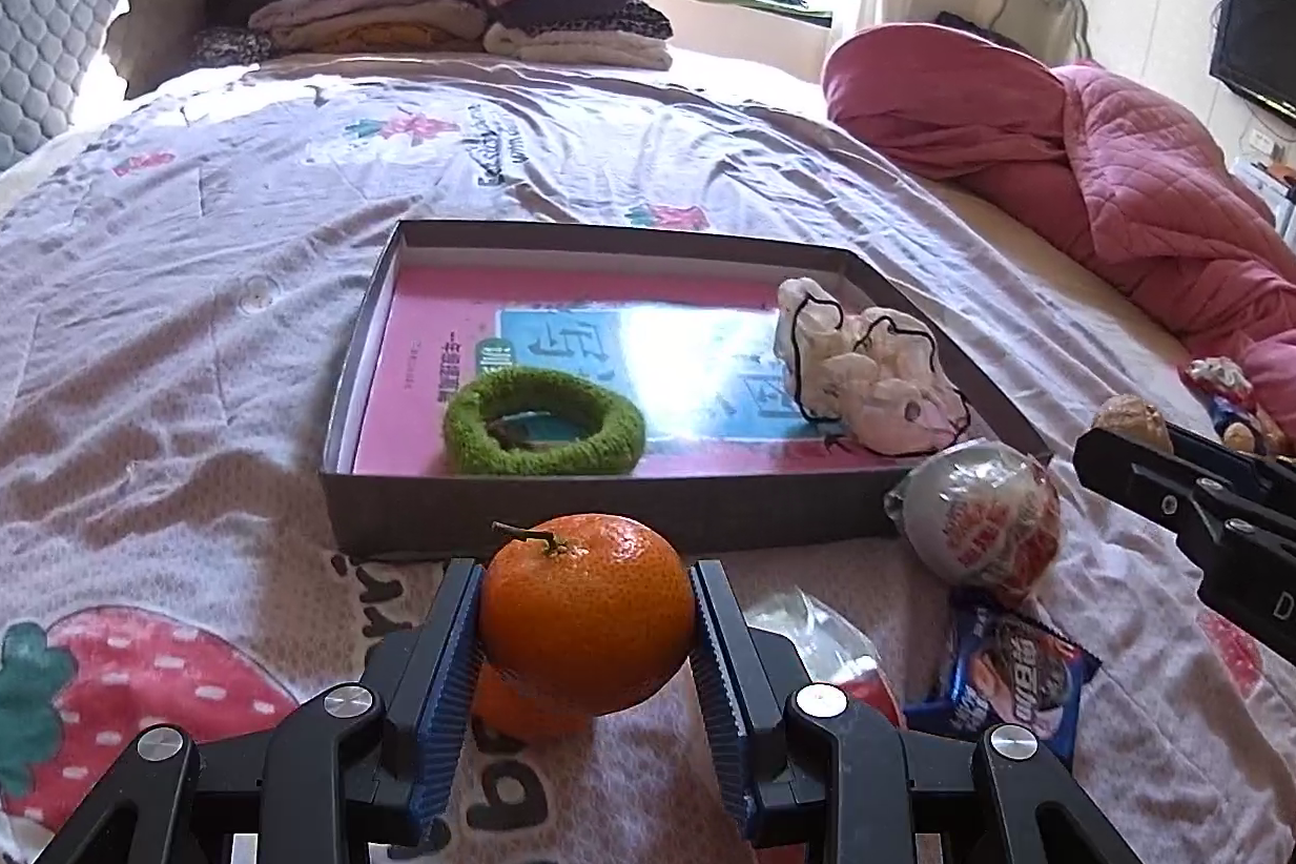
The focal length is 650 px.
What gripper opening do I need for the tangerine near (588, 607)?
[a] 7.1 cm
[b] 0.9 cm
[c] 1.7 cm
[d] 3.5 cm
d
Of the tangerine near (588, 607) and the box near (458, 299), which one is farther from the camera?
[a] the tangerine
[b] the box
b
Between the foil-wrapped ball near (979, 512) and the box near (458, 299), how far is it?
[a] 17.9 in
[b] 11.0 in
b
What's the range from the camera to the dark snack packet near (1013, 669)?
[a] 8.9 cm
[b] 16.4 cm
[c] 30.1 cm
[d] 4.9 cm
b
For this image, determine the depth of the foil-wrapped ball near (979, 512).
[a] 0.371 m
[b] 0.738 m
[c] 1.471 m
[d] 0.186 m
d
